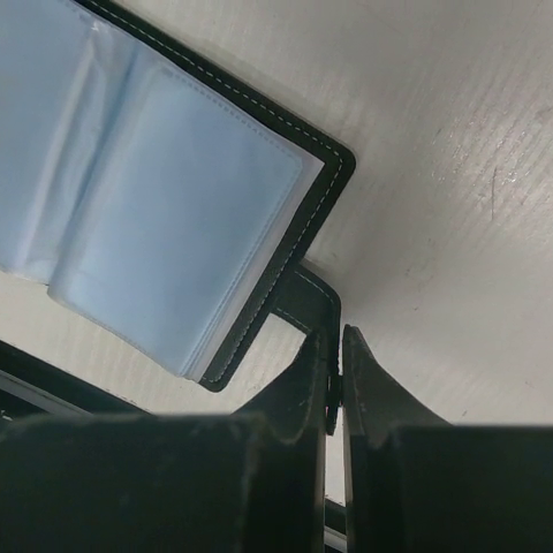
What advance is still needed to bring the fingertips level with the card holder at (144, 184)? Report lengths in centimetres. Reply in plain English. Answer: About 3.3 cm along the axis.
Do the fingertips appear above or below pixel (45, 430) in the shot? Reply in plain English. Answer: In the shot, the fingertips are above pixel (45, 430).
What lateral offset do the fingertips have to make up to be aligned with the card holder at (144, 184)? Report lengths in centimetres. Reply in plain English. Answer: 6.1 cm to the left.
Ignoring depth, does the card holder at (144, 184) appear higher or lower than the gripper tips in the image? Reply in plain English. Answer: The card holder at (144, 184) is higher in the image.
